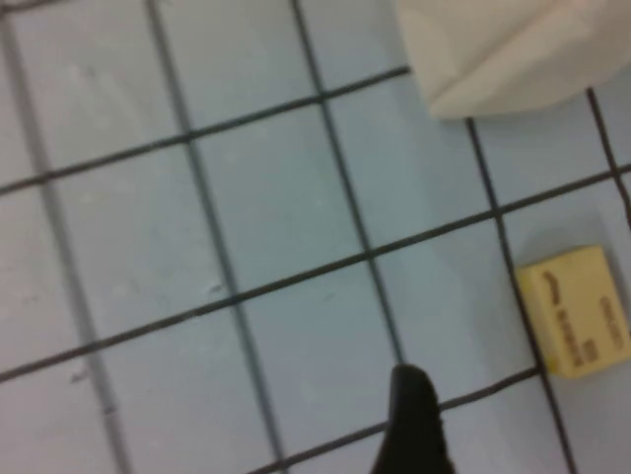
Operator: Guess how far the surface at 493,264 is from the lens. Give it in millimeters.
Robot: 199 mm
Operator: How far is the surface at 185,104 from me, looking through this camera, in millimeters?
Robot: 186 mm
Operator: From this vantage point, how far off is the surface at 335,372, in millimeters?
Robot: 191 mm
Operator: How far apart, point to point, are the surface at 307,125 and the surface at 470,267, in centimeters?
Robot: 7.1 cm
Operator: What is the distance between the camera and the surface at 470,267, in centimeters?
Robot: 19.8 cm
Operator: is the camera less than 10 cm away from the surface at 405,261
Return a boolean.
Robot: false
